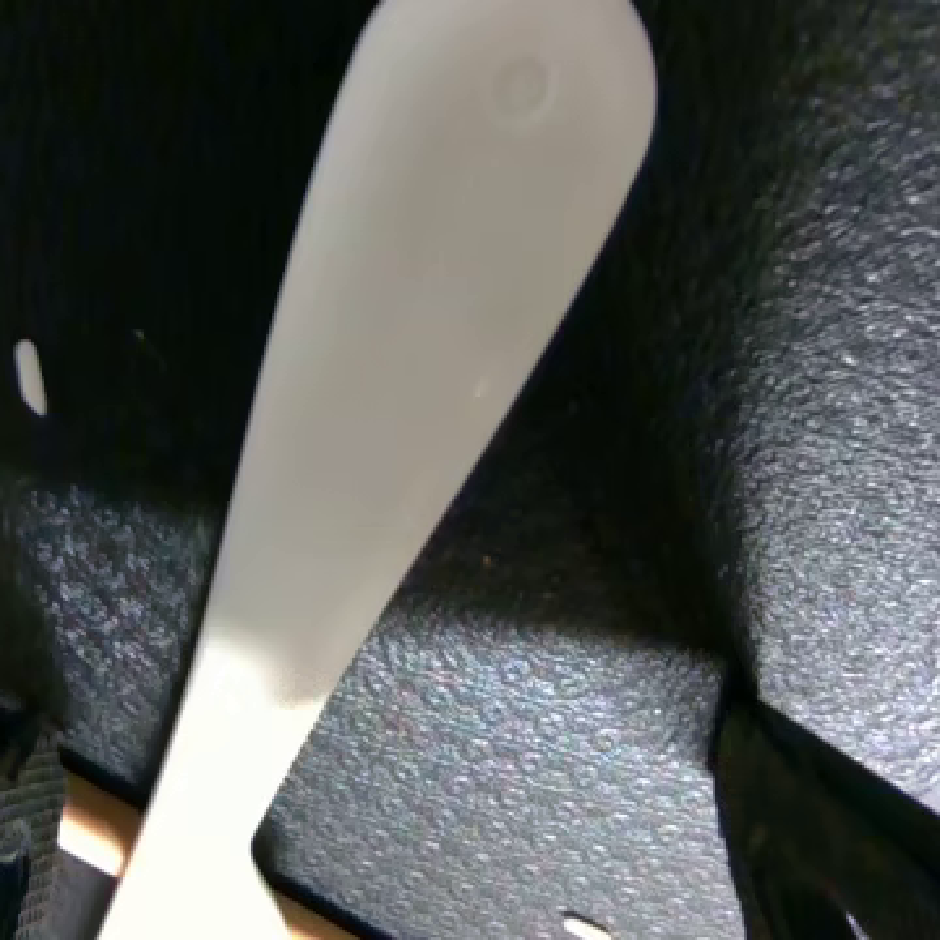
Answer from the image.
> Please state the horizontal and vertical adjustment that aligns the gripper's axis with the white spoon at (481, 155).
Right 0.8 cm, up 6.6 cm.
